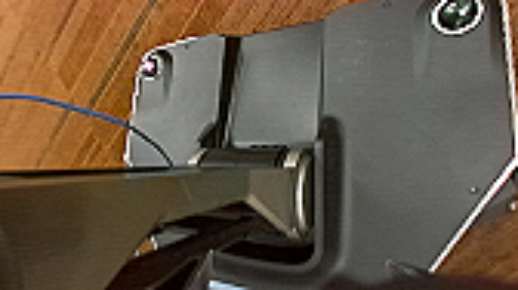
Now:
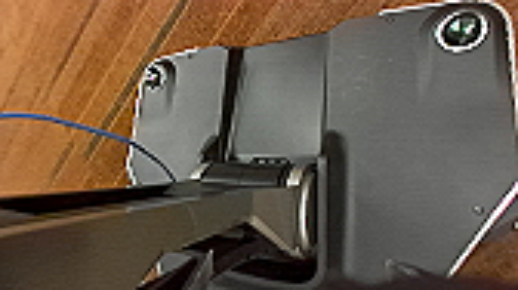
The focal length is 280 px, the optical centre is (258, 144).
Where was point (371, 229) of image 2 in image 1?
[368, 213]
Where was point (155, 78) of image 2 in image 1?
[152, 69]
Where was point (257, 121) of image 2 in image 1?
[254, 109]
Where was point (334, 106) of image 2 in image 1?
[331, 91]
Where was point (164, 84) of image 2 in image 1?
[162, 75]
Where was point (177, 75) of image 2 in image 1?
[174, 65]
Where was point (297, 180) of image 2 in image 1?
[294, 162]
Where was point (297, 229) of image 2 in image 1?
[294, 210]
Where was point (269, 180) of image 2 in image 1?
[266, 163]
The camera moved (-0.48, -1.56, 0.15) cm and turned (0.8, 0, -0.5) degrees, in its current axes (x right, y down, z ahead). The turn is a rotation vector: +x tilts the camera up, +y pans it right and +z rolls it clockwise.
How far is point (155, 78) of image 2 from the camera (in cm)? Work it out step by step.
Match in image 1: (152, 69)
Lens distortion: small
Without the rotation = (152, 69) rotated by (-0.8, 0, 0.5) degrees = (153, 72)
Disparity in y = 72 - 78 = -6 px, too small to triangulate
Depth by eye ≈ 59.1 cm
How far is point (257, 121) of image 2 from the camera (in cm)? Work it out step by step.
Match in image 1: (254, 109)
Lens distortion: small
Without the rotation = (254, 109) rotated by (-0.8, 0, 0.5) degrees = (254, 113)
Disparity in y = 113 - 121 = -8 px, too small to triangulate
Depth by eye ≈ 51.8 cm
